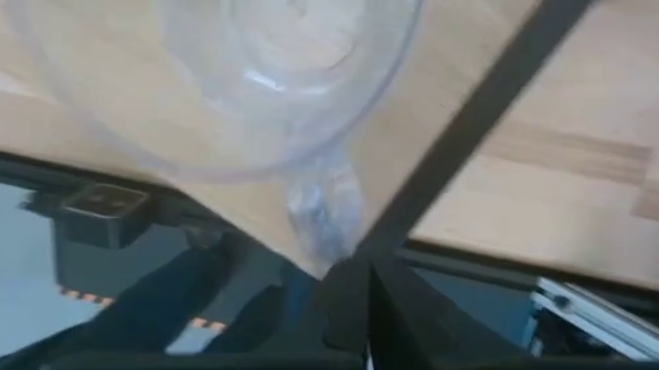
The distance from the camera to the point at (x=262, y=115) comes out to 6.5 inches.
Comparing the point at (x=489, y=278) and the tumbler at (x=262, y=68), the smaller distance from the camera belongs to the tumbler at (x=262, y=68).
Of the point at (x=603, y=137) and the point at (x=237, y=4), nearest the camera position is the point at (x=237, y=4).
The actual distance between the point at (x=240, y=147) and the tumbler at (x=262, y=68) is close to 1.2 inches.
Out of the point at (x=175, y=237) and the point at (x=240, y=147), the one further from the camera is the point at (x=175, y=237).
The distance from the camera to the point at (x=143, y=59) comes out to 6.4 inches.
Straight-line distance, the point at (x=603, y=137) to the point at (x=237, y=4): 10.0 inches.
